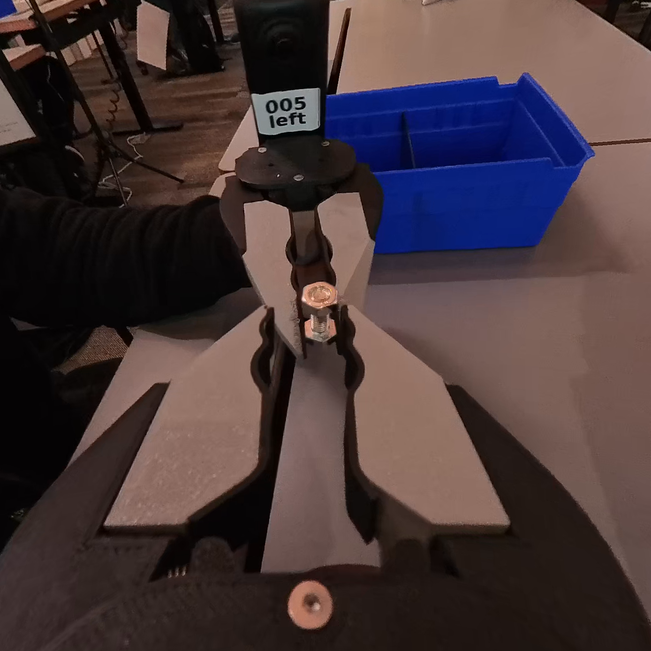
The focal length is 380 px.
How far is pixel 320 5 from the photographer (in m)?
0.183

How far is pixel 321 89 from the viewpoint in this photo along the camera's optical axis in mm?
223

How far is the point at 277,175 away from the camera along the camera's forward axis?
0.226m

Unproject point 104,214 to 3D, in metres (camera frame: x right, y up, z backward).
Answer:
(-0.227, 0.112, -0.385)

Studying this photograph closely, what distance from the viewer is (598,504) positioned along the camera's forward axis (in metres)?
0.249

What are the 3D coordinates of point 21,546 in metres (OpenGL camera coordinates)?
(-0.048, -0.035, -0.056)

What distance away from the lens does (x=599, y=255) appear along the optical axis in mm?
406

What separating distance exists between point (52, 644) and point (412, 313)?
35.8cm

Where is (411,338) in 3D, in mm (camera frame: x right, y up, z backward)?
(79, -14, -357)

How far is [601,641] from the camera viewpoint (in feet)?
0.162

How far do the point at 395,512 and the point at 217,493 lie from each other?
3.2 centimetres

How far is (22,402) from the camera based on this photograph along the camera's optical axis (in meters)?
0.396

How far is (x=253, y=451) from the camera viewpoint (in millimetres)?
74

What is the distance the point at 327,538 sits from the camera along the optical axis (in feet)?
0.808
